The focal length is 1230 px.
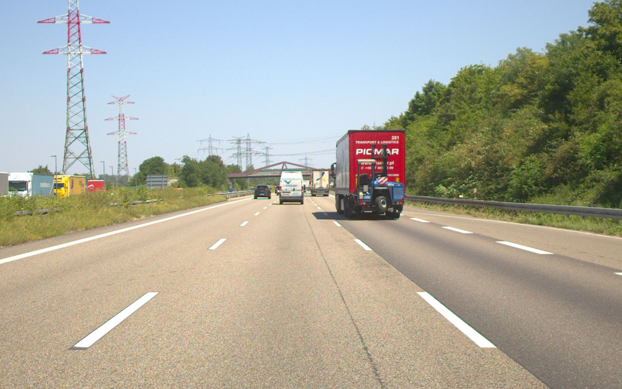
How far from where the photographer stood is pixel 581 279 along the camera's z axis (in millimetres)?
19734

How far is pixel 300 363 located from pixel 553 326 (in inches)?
156

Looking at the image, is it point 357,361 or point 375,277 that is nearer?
point 357,361

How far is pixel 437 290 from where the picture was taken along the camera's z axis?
57.7ft

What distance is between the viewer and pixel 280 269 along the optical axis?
22.2 meters

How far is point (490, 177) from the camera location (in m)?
78.3

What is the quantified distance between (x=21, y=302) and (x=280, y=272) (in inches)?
241

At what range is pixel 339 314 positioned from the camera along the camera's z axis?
14.4 metres

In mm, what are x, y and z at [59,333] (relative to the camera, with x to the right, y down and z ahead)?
(-2553, 1405, 12538)

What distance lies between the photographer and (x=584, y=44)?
73931 mm

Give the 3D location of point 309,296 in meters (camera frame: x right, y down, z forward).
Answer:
(-0.02, 1.38, 16.83)

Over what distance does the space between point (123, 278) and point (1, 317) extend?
5531 millimetres

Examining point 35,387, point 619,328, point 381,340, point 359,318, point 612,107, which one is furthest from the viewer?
point 612,107

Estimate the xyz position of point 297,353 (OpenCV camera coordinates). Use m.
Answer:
(-0.13, 1.44, 11.34)

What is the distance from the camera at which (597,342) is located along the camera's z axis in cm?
1196

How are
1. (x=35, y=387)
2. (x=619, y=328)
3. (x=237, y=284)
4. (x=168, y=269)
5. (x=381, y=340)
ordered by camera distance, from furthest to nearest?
(x=168, y=269), (x=237, y=284), (x=619, y=328), (x=381, y=340), (x=35, y=387)

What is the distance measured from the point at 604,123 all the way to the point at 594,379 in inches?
2006

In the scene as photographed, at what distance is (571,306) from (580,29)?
2447 inches

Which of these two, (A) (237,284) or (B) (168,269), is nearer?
(A) (237,284)

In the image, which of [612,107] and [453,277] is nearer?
[453,277]

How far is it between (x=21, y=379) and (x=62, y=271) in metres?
12.0

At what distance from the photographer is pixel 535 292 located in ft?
57.2

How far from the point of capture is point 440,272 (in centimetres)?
2123
